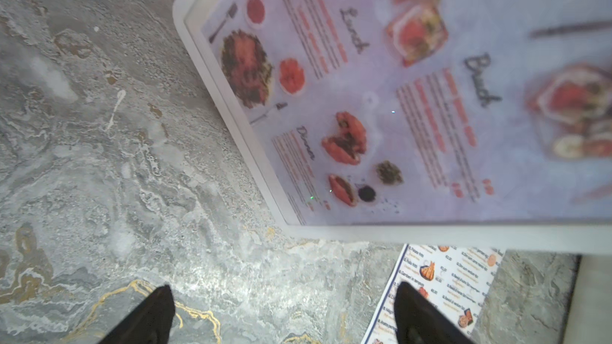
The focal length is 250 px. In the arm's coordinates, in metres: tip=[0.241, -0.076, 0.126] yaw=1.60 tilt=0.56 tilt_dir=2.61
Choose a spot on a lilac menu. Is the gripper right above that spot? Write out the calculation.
Lilac menu: pixel (434, 99)
Where the gripper would land: (239, 218)
Gap right in the image ~ 0.051 m
Gap up in the image ~ 0.068 m
Image right, in the arm's axes = (cos(yaw), sin(yaw)) = (cos(1.60), sin(1.60)) = (-0.029, 1.000)
Image up, in the arm's axes = (-sin(yaw), cos(yaw)) = (-1.000, -0.029)
Move = gap right * image right + gap up * image up = 0.051 * (-0.029, 1.000) + 0.068 * (-1.000, -0.029) = (-0.069, 0.049) m
Goal = tip + move = (0.241, -0.076) + (-0.069, 0.049) = (0.172, -0.027) m
Distance to move = sqrt((-0.069)**2 + 0.049**2) = 0.085 m
Lined up (within 0.02 m)? 0.085 >= 0.02, so no
